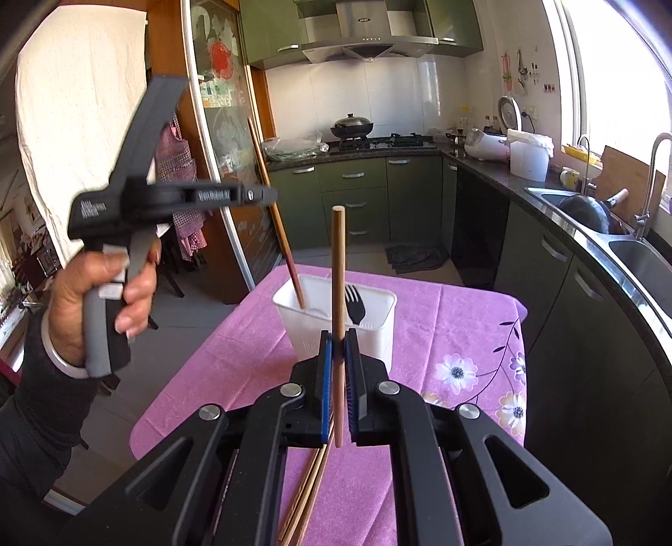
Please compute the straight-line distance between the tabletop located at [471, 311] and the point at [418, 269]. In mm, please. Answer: 1382 millimetres
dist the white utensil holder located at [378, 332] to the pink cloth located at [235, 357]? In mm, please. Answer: 311 millimetres
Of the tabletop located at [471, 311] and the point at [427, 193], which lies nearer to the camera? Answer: the tabletop located at [471, 311]
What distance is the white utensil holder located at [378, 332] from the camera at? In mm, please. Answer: 257 millimetres
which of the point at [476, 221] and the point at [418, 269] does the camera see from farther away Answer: the point at [418, 269]
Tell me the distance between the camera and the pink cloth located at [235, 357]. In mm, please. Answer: 446 millimetres
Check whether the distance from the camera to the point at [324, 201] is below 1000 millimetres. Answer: no
